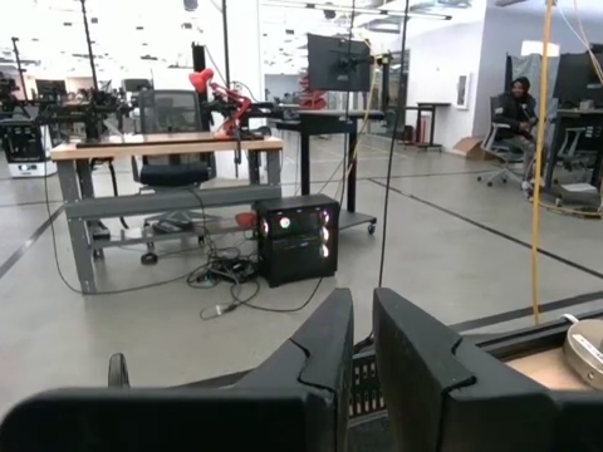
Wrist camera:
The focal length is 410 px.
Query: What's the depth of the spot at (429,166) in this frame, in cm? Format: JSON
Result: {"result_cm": 557}
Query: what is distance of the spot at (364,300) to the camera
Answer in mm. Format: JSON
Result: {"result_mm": 2245}
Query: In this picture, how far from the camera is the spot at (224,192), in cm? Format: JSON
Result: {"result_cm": 241}
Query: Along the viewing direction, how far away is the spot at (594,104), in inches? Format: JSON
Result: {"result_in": 143}
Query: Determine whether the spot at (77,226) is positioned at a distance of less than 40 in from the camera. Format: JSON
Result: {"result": false}
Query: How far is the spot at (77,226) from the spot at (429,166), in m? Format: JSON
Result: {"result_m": 4.53}
